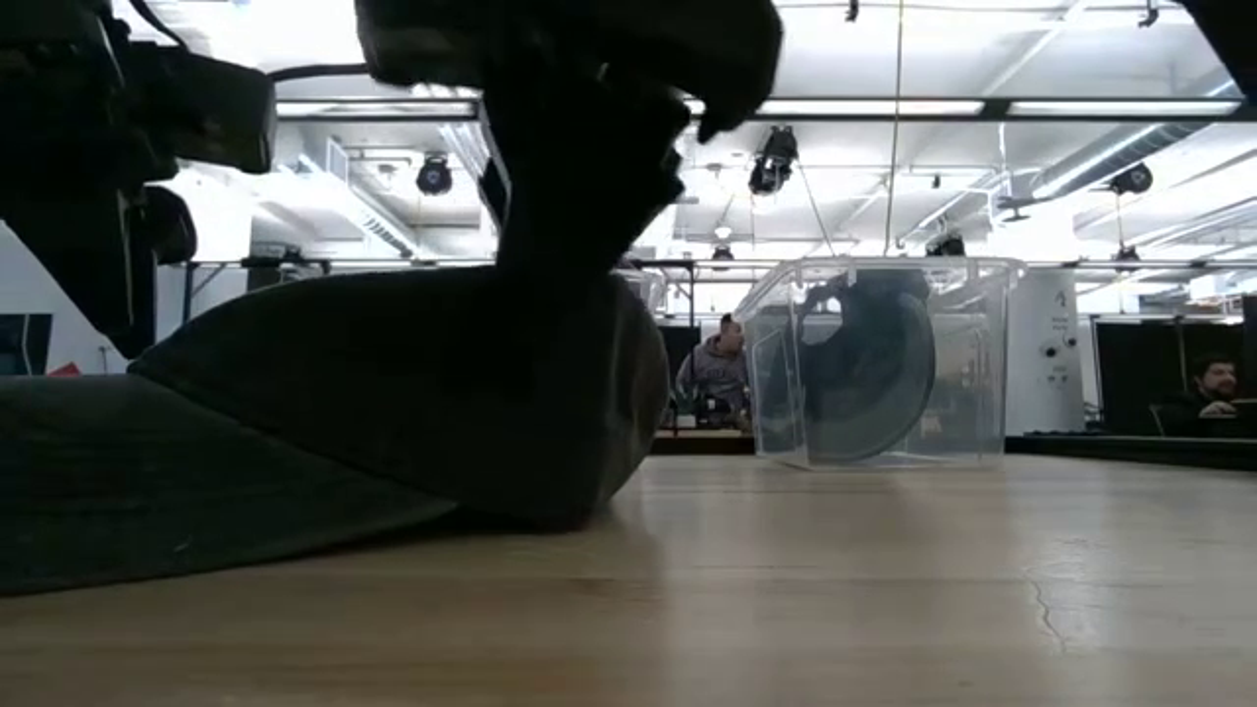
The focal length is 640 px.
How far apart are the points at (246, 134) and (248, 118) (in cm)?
1.3
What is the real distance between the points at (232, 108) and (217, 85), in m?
0.013
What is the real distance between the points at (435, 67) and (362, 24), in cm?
3.6
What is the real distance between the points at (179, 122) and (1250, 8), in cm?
53.5
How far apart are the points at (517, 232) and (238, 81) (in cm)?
20.7
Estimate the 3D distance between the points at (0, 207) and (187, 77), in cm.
9.3
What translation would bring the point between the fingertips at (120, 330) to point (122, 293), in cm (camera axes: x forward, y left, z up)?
-1.4, -1.2, 1.4
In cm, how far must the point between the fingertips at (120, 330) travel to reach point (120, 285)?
2.6
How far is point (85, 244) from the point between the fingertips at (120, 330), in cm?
3.9
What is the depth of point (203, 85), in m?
0.290
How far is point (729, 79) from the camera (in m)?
0.141
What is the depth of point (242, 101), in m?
0.296
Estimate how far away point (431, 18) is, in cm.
19.3
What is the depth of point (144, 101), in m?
0.288
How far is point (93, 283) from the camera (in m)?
0.249
